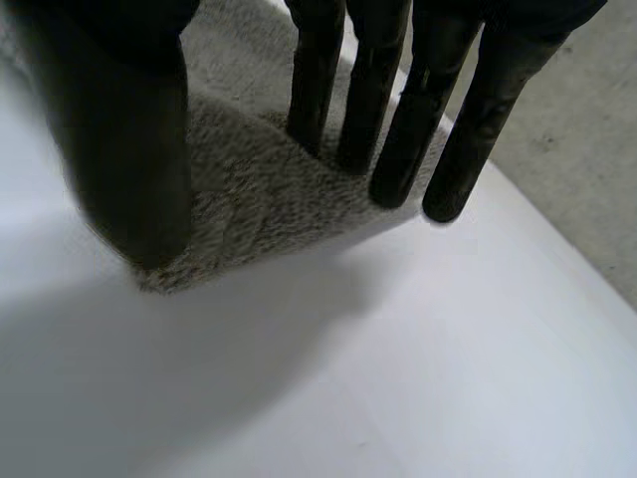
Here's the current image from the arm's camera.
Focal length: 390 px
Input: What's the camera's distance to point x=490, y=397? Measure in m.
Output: Roughly 0.191 m.
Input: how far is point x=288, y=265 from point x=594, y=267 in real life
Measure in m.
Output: Roughly 0.551 m.
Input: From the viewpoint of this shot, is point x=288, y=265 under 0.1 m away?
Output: No.
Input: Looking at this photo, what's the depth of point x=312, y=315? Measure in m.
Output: Roughly 0.158 m.
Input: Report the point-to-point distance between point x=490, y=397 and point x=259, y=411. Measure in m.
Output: Roughly 0.129 m.
